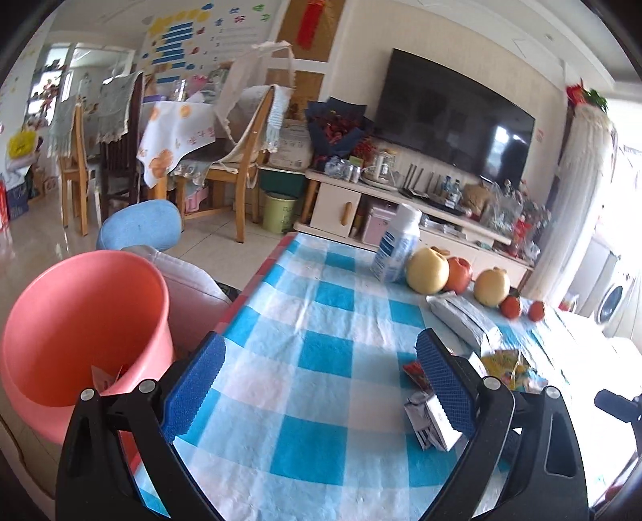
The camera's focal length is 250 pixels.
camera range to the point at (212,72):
1.16 m
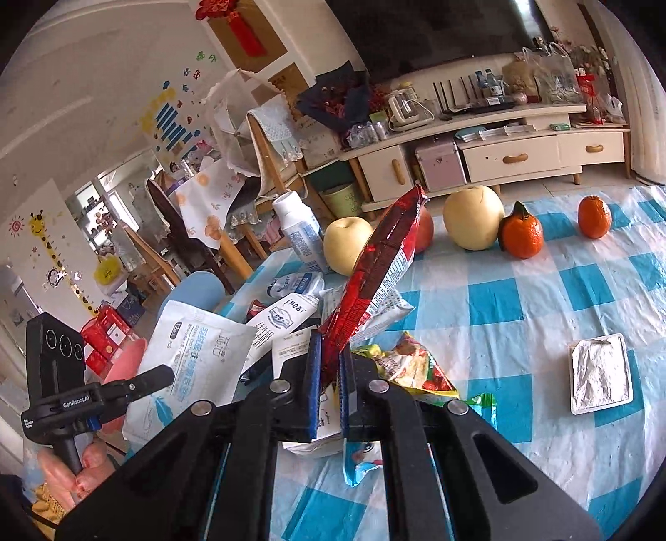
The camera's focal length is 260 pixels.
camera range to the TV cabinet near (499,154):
0.95 m
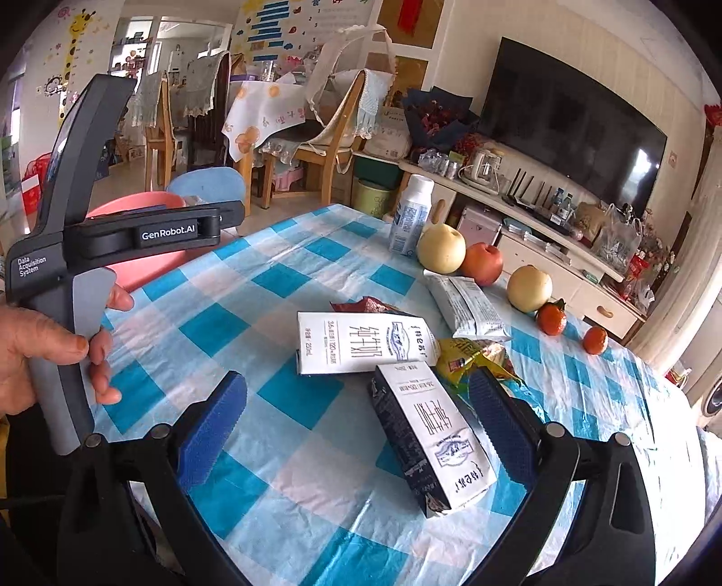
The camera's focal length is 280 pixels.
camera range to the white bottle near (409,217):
0.42 m
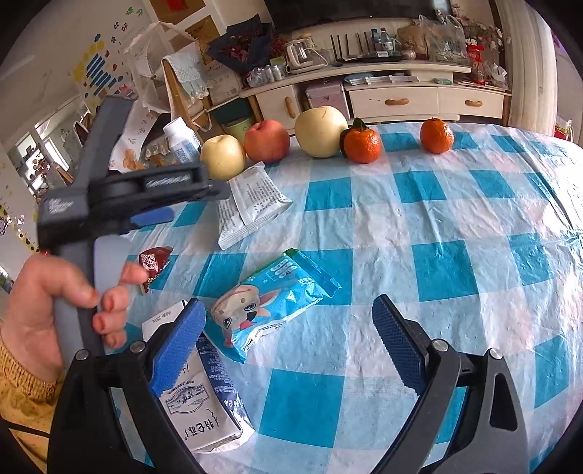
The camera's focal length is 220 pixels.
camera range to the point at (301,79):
1.05 m
